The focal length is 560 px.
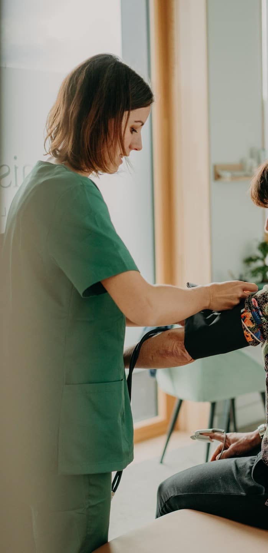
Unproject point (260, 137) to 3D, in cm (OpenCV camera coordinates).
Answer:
(77, -85, 342)

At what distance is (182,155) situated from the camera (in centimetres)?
328

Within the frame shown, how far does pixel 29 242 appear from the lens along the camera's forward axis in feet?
3.44

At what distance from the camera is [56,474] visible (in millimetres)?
1071

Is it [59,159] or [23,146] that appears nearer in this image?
[59,159]

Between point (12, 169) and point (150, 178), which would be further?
point (150, 178)

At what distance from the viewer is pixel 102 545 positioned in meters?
1.11

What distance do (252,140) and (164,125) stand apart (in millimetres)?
542

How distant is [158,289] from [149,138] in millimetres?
2377

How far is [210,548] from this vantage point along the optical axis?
3.64 ft

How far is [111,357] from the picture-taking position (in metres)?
1.08

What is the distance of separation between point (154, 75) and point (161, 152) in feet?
1.43

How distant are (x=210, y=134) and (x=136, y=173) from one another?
1.53 ft

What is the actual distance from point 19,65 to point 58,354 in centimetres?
177

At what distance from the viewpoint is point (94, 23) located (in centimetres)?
282

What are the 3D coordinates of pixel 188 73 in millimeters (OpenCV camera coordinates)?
(311, -1148, 3176)

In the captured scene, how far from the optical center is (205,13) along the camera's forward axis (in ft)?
10.0

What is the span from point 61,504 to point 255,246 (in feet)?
8.58

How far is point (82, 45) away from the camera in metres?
2.77

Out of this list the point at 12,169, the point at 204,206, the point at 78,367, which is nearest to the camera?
the point at 78,367

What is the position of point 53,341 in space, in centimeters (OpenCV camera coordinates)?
(-15, 12, 105)

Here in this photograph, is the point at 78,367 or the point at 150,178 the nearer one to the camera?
the point at 78,367

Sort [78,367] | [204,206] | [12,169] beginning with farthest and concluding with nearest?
[204,206] → [12,169] → [78,367]
